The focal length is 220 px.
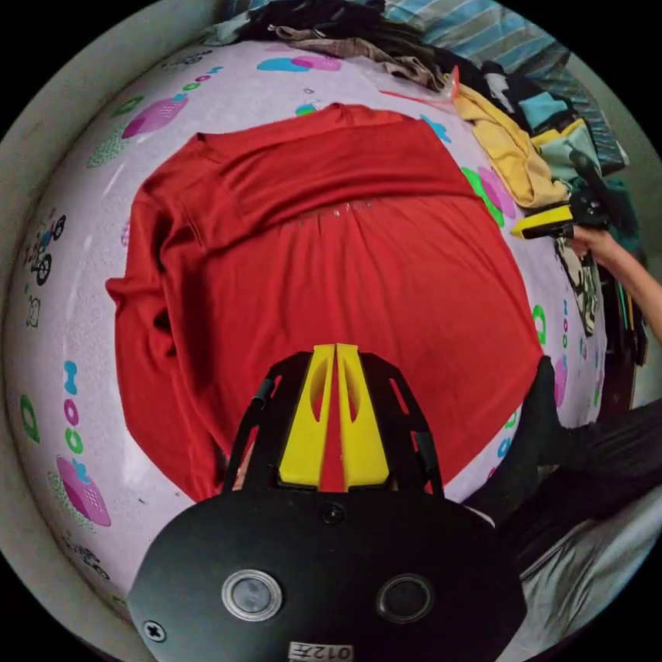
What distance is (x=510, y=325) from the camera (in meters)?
0.274

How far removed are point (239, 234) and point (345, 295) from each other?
0.404 ft

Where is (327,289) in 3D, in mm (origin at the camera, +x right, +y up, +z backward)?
(-3, 41, -216)

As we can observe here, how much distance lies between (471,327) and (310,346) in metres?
0.213

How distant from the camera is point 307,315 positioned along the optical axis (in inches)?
8.25

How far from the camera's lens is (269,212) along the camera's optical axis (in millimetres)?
198

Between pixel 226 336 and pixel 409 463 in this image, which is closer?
pixel 409 463

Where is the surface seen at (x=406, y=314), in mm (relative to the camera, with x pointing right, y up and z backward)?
(83, 19, -234)

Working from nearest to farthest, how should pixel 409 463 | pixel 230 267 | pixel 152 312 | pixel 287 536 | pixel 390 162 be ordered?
1. pixel 287 536
2. pixel 409 463
3. pixel 152 312
4. pixel 230 267
5. pixel 390 162

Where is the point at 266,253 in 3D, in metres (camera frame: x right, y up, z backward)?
(-0.063, 0.078, -0.204)

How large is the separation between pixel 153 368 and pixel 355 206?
0.915 feet

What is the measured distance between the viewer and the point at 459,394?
244 mm

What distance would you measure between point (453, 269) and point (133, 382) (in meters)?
0.399

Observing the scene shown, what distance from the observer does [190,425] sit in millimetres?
172

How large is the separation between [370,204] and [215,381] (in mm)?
257

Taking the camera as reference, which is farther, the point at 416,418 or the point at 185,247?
the point at 185,247

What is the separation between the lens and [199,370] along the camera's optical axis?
0.173 m

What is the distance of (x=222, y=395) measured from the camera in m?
0.183

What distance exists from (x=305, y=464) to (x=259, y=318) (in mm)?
160

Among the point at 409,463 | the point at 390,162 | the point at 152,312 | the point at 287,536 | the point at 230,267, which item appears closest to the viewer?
the point at 287,536

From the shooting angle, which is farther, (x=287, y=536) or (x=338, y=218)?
(x=338, y=218)

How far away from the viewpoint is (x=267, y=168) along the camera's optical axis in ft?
0.684

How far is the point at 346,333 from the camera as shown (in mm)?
217
